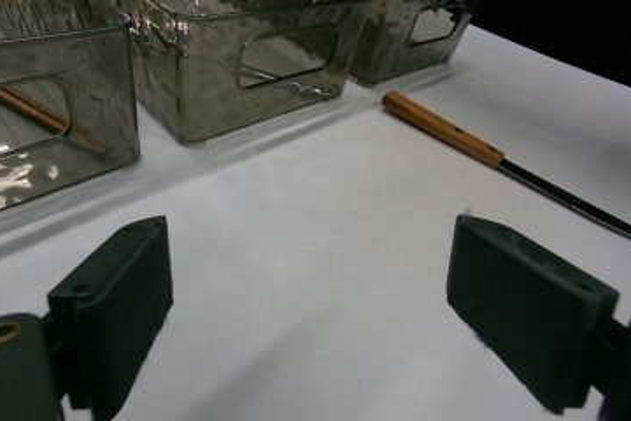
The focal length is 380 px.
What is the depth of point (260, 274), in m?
0.174
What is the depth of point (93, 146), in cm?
18.6
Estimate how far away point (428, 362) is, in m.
0.156
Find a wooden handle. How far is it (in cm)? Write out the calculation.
Pixel: (418, 116)
Edge pixels: (384, 97), (498, 162)
Size in the image = √((498 − 384)² + (162 − 97)²) = 131 px
True size ≈ 9.6 cm
Depth = focal length × true size ÷ size in the image = 380 × 9.6 ÷ 131 = 27.8 cm
